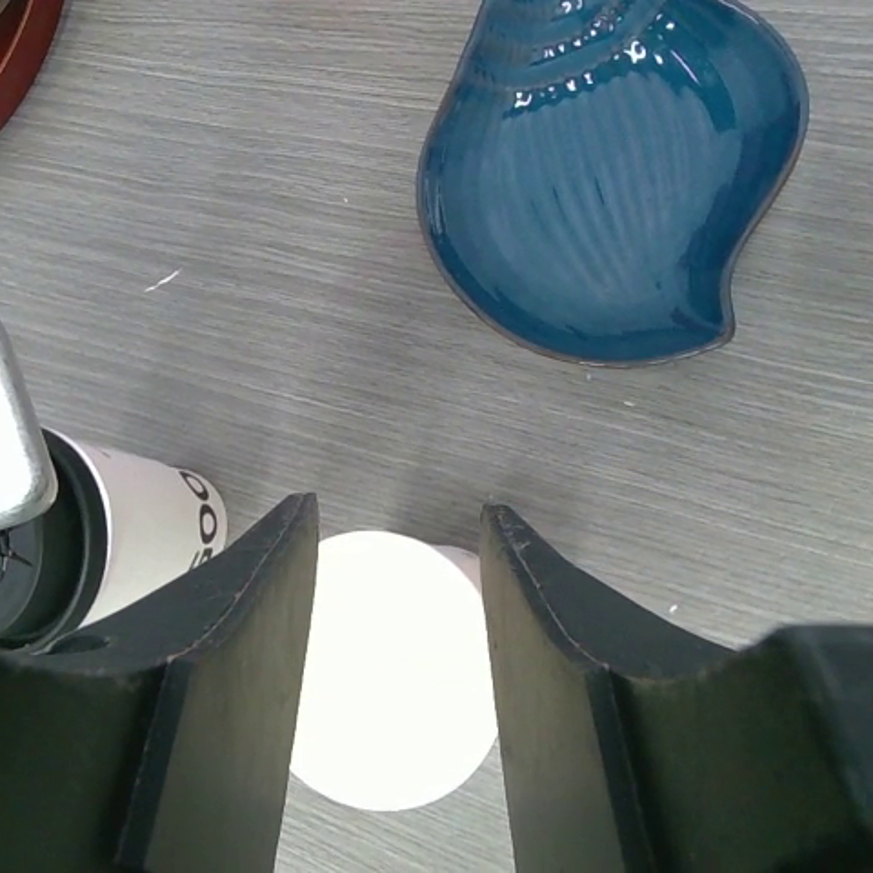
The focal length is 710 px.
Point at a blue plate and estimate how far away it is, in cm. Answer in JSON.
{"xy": [613, 140], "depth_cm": 31.6}
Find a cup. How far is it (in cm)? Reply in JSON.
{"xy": [133, 522], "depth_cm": 28.6}
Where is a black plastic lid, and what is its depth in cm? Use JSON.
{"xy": [19, 586], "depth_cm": 25.0}
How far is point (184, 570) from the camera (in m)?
0.332
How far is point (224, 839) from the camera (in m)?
0.082
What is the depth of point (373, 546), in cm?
23.4
